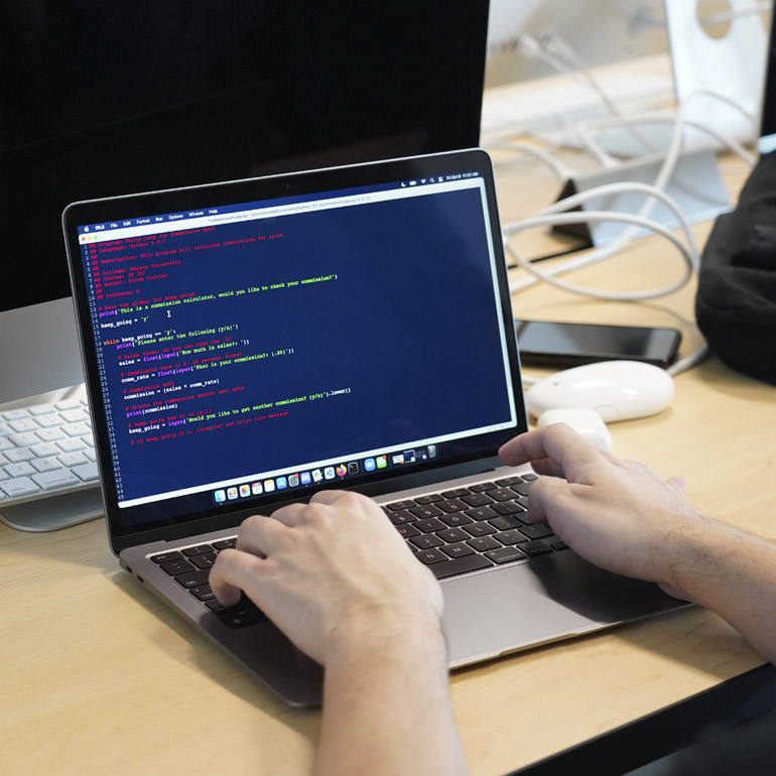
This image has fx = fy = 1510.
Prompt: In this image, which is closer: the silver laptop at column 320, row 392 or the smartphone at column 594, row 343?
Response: The silver laptop.

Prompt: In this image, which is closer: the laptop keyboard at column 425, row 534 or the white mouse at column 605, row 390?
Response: The laptop keyboard.

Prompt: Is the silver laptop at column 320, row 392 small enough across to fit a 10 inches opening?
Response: No.

